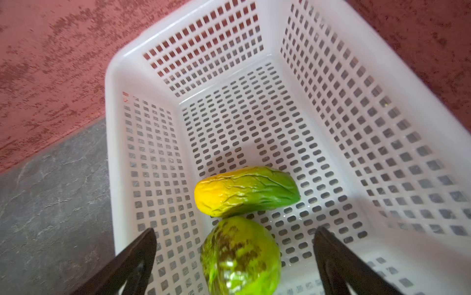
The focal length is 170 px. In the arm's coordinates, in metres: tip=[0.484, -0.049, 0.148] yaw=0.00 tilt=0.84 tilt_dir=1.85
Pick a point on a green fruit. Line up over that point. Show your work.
Green fruit: pixel (242, 255)
Spot straight below the gripper: (254, 226)
Error right in the image: about -0.008 m
Error up in the image: about -0.019 m
Image right, in the arm's axes = (cos(yaw), sin(yaw)) = (cos(0.00), sin(0.00)) = (1.000, 0.000)
Image up, in the arm's axes = (-sin(yaw), cos(yaw)) = (0.000, 1.000)
Move = error right * image right + error up * image up = -0.008 * (1.000, 0.000) + (-0.019) * (0.000, 1.000) = (-0.008, -0.019) m
New position = tip + move = (0.484, -0.049) + (-0.008, -0.019) = (0.476, -0.068) m
Length of the move = sqrt((-0.008)^2 + (-0.019)^2) = 0.021 m
Lined up before the move (within 0.02 m)? 0.021 >= 0.02, so no
